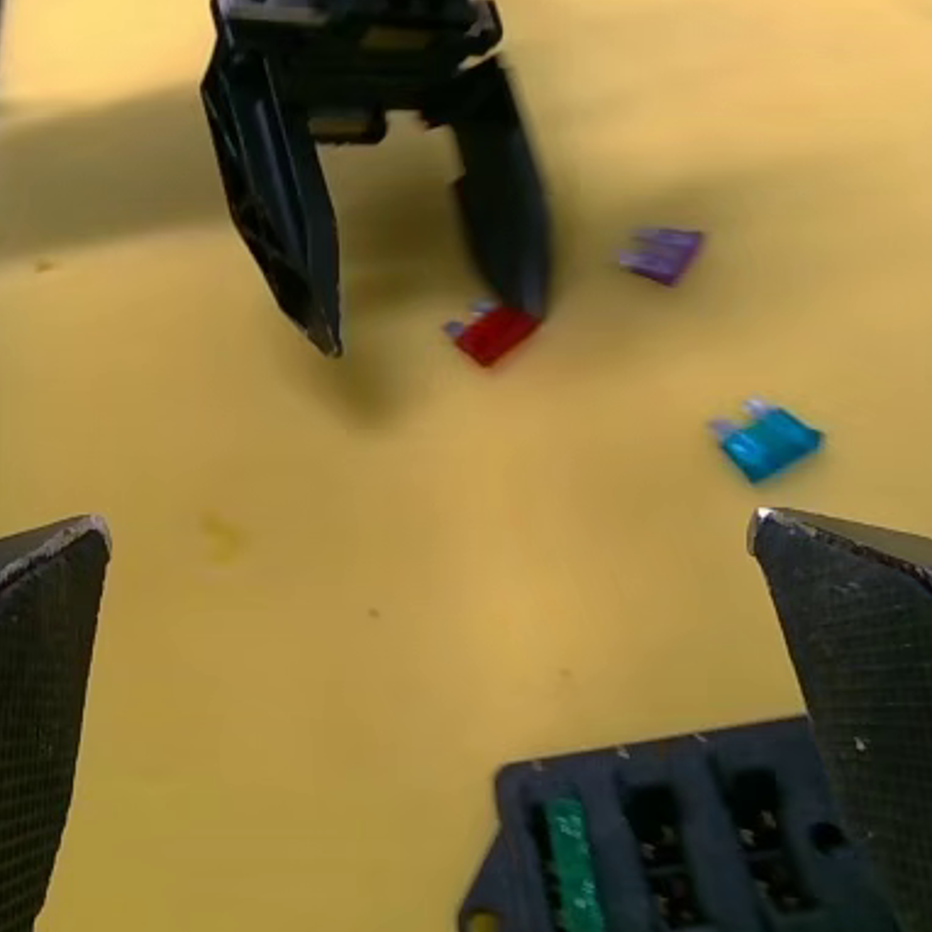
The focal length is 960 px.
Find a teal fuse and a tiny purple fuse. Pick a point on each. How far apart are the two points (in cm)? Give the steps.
Teal fuse: at (772, 442), depth ≈ 20.1 cm
Tiny purple fuse: at (664, 254), depth ≈ 23.9 cm
Gap in the image plane ≈ 4.9 cm
Depth gap = 23.9 - 20.1 = 3.8 cm
Total distance = √(gap in the image plane² + depth gap²) = √(4.9² + 3.8²) = 6.2 cm
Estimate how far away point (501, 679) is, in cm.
18.5
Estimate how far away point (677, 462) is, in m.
0.21
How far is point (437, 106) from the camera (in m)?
0.26
